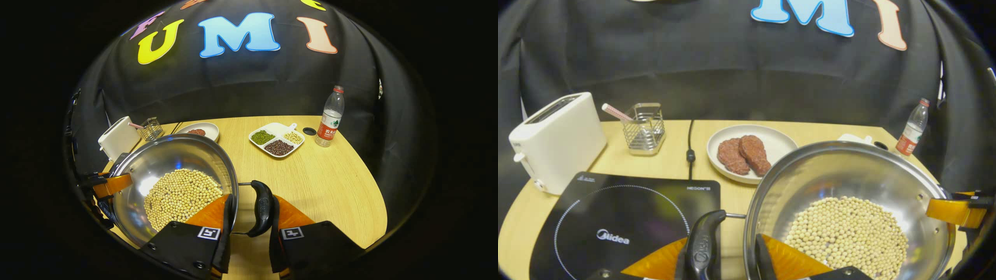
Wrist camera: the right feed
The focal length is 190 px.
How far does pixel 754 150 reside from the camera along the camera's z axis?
452 mm

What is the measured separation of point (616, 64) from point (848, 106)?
880 mm

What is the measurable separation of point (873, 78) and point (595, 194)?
3.170ft

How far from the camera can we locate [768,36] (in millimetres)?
507

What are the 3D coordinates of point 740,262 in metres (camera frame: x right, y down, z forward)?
(-0.004, 0.202, 0.221)

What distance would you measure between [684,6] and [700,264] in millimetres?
644

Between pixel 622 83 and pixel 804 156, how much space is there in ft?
2.013

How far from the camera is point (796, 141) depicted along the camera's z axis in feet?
1.813

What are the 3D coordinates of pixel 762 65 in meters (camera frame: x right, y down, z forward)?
(0.052, -0.272, 0.563)

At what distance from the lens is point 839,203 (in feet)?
0.746

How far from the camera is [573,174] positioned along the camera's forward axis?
10.93 inches

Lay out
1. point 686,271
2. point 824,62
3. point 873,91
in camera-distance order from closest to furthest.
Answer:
point 686,271 → point 824,62 → point 873,91

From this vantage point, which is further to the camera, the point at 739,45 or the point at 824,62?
the point at 824,62

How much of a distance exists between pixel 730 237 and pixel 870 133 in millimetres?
699

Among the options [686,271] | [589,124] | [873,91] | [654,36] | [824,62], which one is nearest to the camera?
[686,271]

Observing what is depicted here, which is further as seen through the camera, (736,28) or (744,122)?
(744,122)

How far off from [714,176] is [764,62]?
426 mm

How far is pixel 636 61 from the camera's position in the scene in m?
0.476

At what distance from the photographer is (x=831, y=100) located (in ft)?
2.189

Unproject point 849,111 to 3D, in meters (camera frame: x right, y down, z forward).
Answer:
(0.436, -0.135, 0.706)

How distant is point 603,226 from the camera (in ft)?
0.608

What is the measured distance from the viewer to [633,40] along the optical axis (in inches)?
16.98

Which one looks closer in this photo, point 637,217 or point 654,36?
point 637,217
